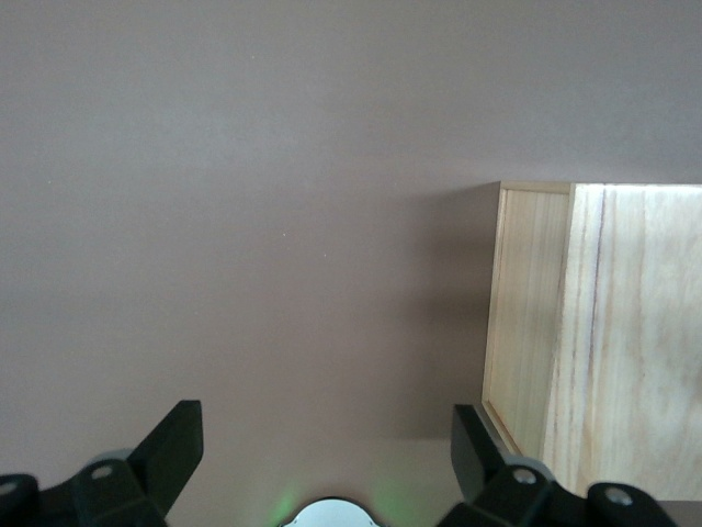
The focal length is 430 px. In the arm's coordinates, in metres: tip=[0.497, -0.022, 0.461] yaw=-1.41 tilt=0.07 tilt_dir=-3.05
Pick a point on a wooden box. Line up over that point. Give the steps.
Wooden box: at (593, 389)
Where the gripper would land: (349, 258)
Offset right in the picture ≈ 0.257 m
Offset up in the picture ≈ -0.113 m
Picture right, in the arm's axes = (cos(yaw), sin(yaw)) = (cos(-1.41), sin(-1.41)) = (0.160, -0.987)
Picture up, in the arm's axes = (-sin(yaw), cos(yaw)) = (0.987, 0.160)
Move = offset right × picture right + offset up × picture up = 0.257 × (0.160, -0.987) + (-0.113) × (0.987, 0.160) = (-0.070, -0.272) m
Target = tip + move = (0.497, -0.022) + (-0.070, -0.272) = (0.427, -0.294) m
Length of the move = √((-0.070)² + (-0.272)²) = 0.281 m
Lined up before moving (within 0.02 m)? 0.281 ≥ 0.02, so no
